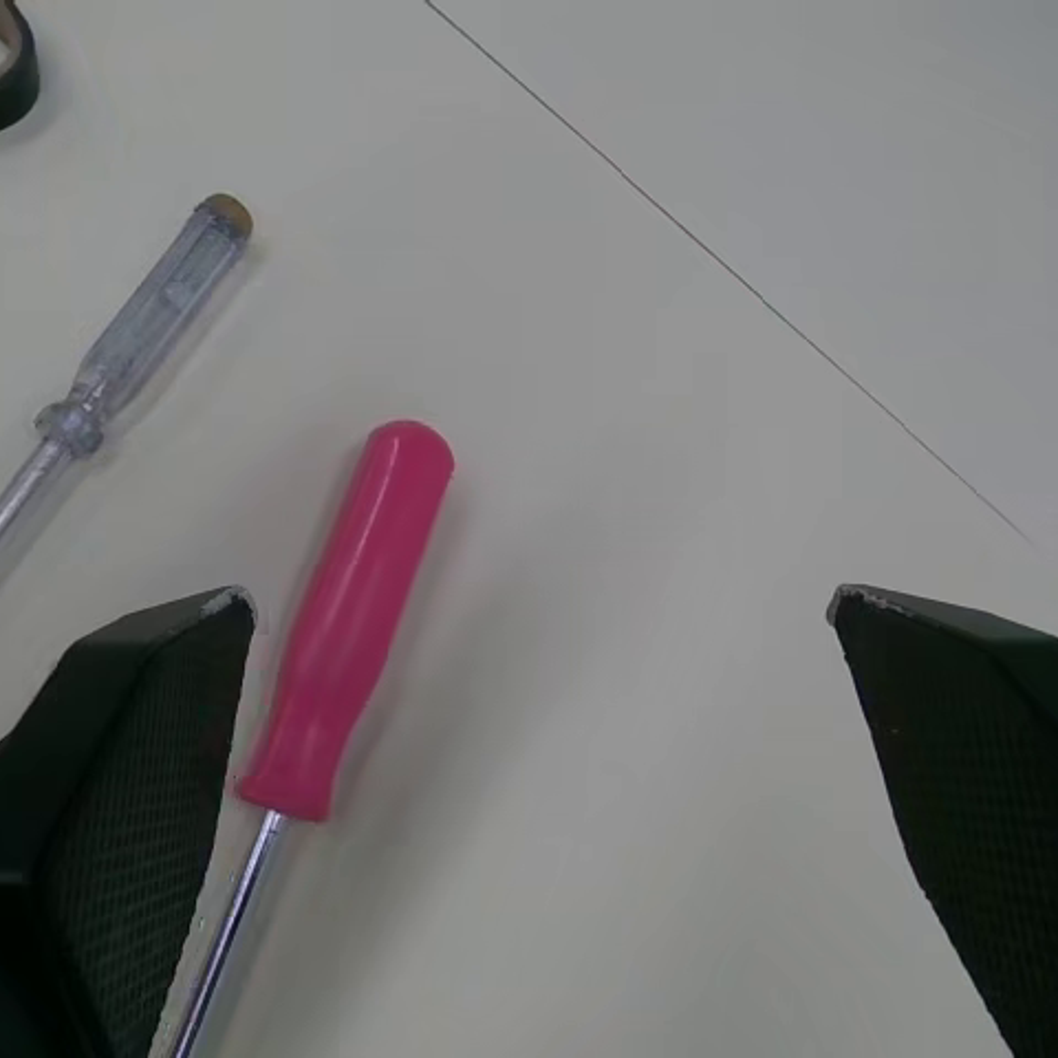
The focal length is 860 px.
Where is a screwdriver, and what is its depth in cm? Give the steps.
Location: (344, 618)
Edge pixels: (220, 979), (416, 422)
Apparent span = √((416 − 220)² + (979 − 422)²) = 590 px
Physical span ≈ 11.9 cm
Depth = focal length × physical span ÷ apparent span = 860 × 11.9 ÷ 590 = 17.3 cm
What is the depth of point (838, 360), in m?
0.282
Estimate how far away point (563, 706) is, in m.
0.203
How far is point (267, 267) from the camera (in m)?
0.209
